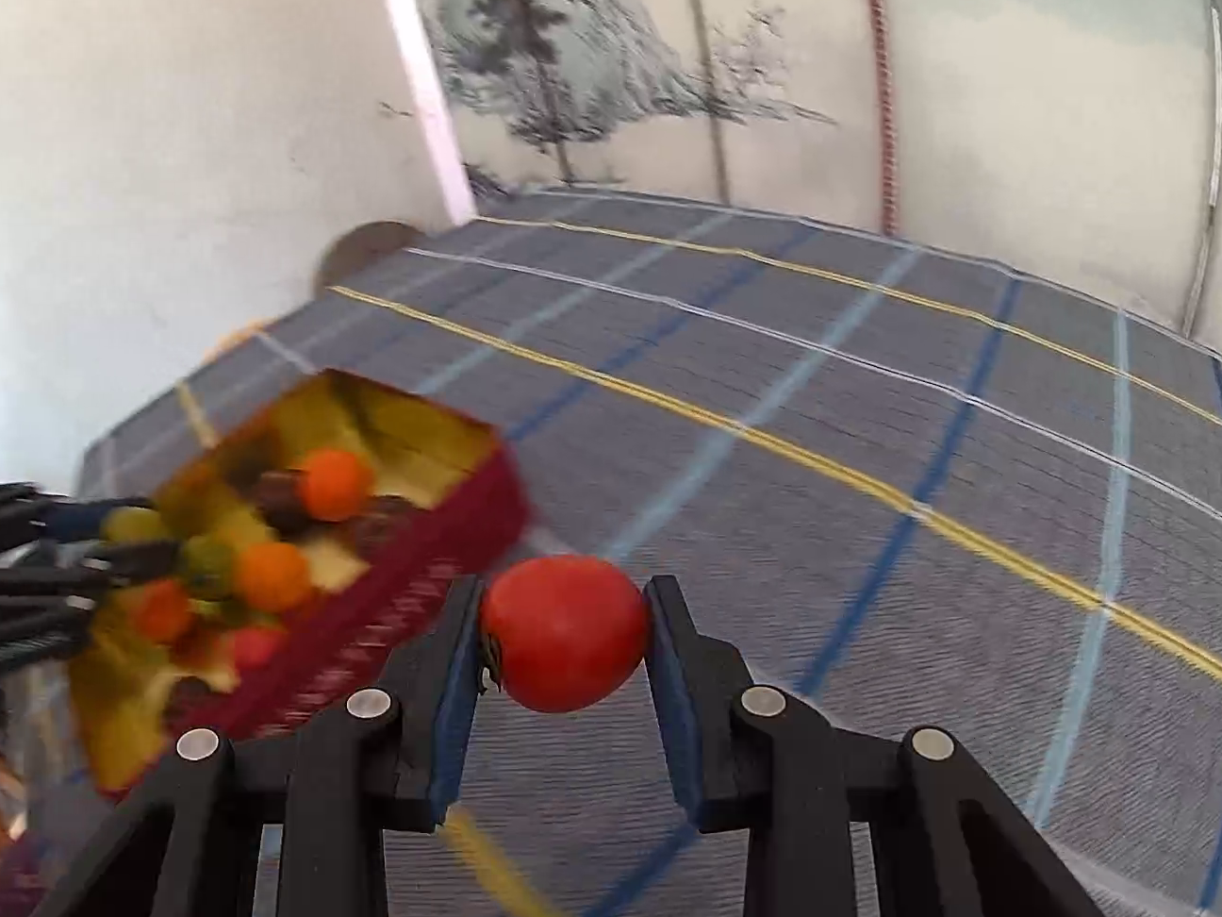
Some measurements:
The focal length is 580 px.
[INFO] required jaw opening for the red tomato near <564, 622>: 31 millimetres.
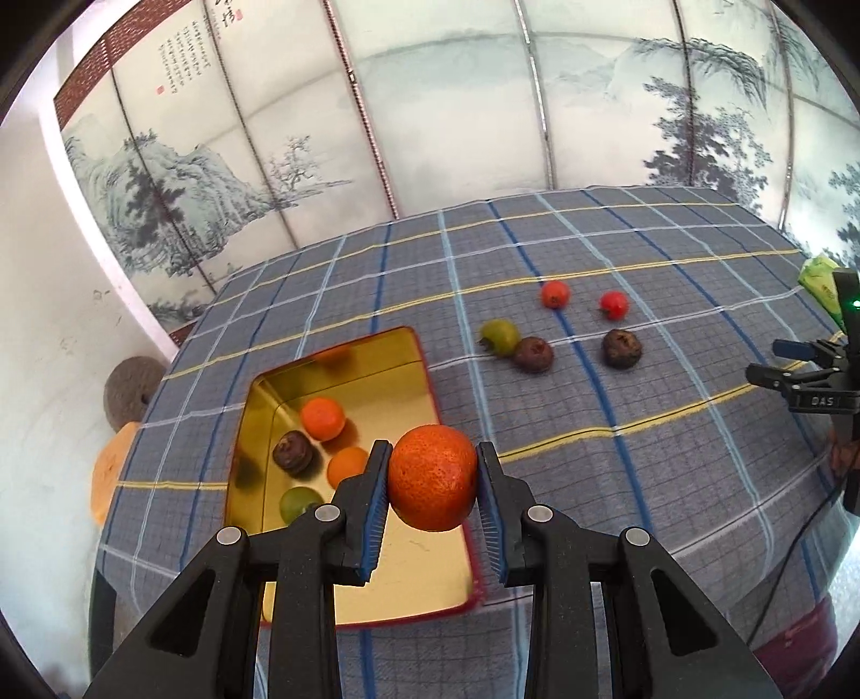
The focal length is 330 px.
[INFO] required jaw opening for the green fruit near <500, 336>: 36 millimetres.
